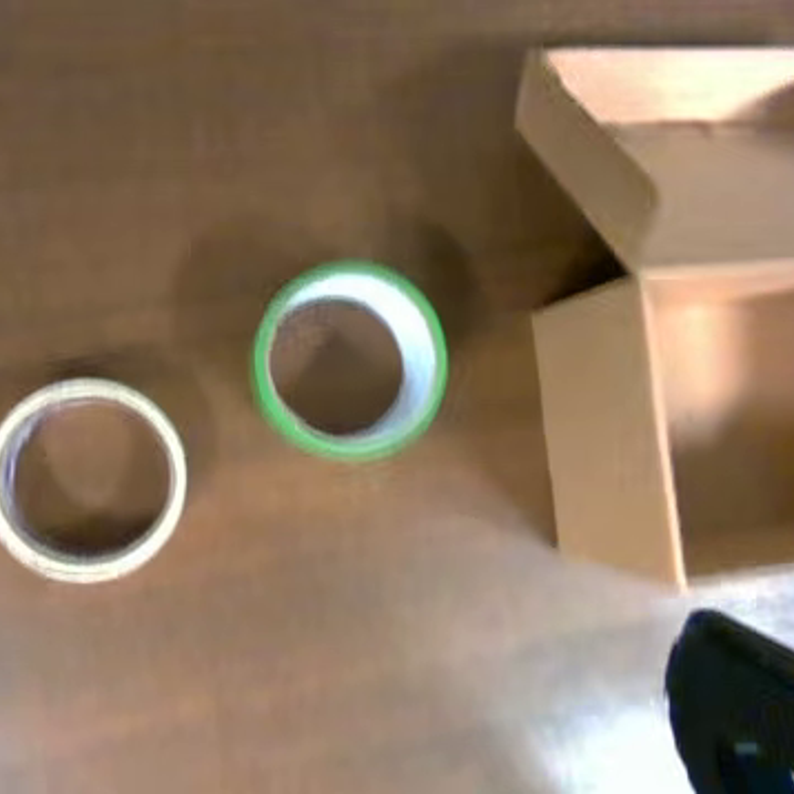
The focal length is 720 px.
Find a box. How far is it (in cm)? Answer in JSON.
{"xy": [786, 402], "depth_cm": 42.6}
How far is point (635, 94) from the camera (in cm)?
38.7
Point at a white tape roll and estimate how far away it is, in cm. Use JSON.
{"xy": [67, 568], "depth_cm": 32.9}
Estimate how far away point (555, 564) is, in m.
0.396
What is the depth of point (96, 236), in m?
0.364
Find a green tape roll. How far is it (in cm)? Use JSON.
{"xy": [353, 282], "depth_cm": 34.6}
